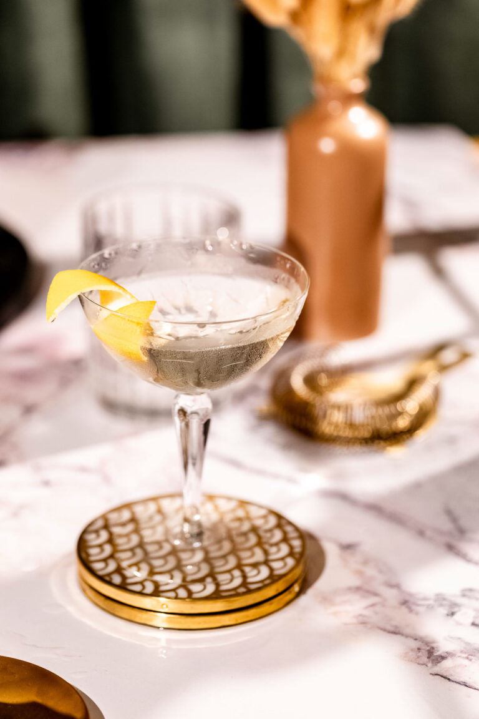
[request] Check whether the width of the terracotta bottle vase at (338, 211) is under 7 cm.
[a] Yes
[b] No
[reply] [a]
[request] Determine the length of the terracotta bottle vase at (338, 211).
[a] 5.7 cm
[b] 9.5 cm
[c] 15.7 cm
[reply] [c]
[request] Work out how long the gold-patterned coaster at (192, 575) is.
[a] 21.3 cm
[b] 14.8 cm
[c] 7.1 cm
[d] 10.3 cm
[reply] [d]
[request] What length does the rim of coupe glass at (199, 321) have?
[a] 10.4 cm
[b] 21.2 cm
[reply] [a]
[request] I'm curious how wide the lemon twist garnish at (115, 321) is.
[reply] 2.2 cm
